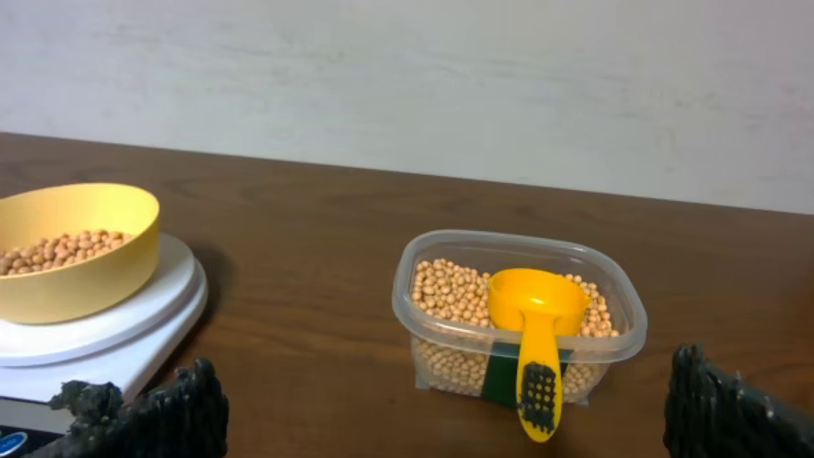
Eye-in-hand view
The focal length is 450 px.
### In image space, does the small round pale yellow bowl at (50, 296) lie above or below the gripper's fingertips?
In the 2D image, the small round pale yellow bowl at (50, 296) is above the gripper's fingertips.

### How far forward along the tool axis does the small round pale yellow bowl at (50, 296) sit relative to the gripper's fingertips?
Close to 14.2 cm.

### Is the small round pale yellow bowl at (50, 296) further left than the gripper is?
yes

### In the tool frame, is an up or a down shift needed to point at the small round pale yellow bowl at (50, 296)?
The gripper should go down.

